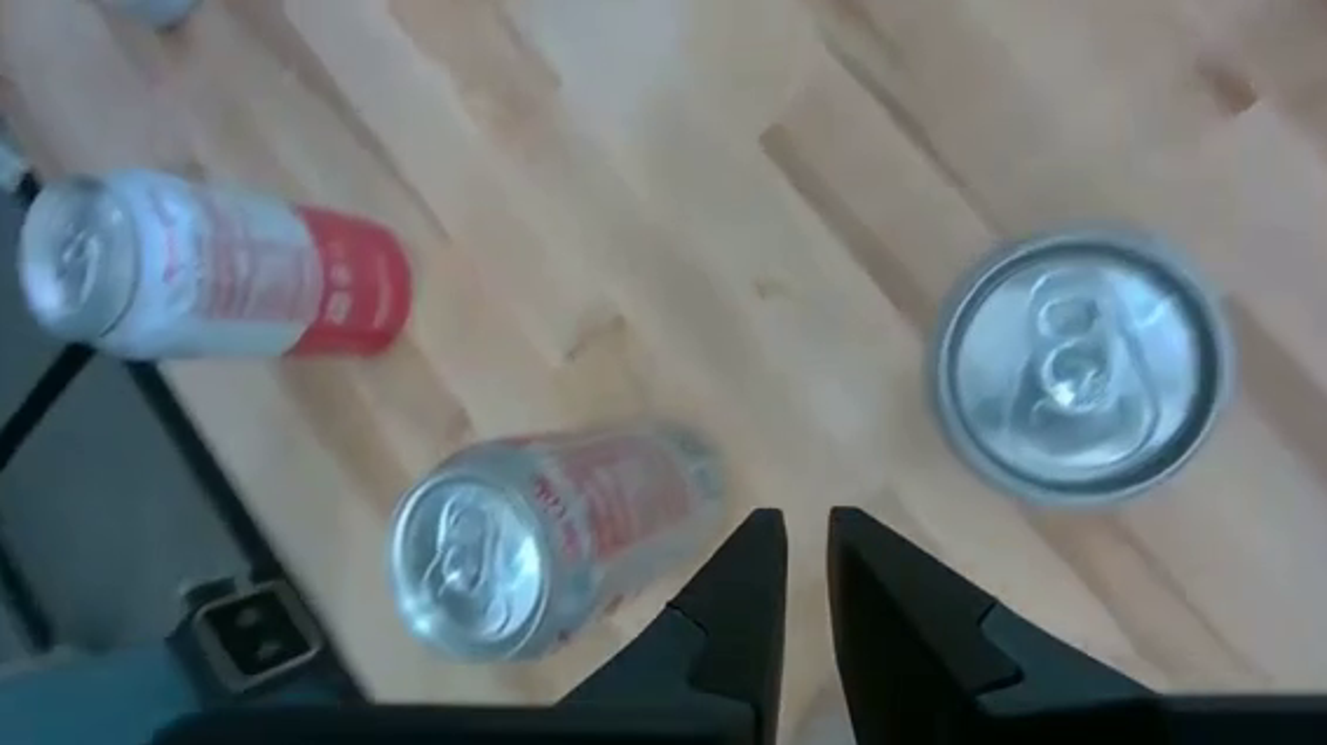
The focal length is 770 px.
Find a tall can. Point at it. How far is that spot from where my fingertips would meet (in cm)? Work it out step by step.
Where the fingertips would meet: at (820, 548), depth ≈ 10.9 cm
Tall can: at (549, 518), depth ≈ 20.3 cm
Ahead = object depth − fingertip depth = 20.3 − 10.9 = 9.4 cm
Right of the fingertips ≈ -6.3 cm
Down from the fingertips ≈ 0.8 cm
Distance = √(ahead² + right² + down²) = √(9.4² + (-6.3)² + 0.8²) = 11.3 cm
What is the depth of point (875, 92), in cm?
28.1
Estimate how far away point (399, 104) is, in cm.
35.0
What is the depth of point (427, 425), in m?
0.356
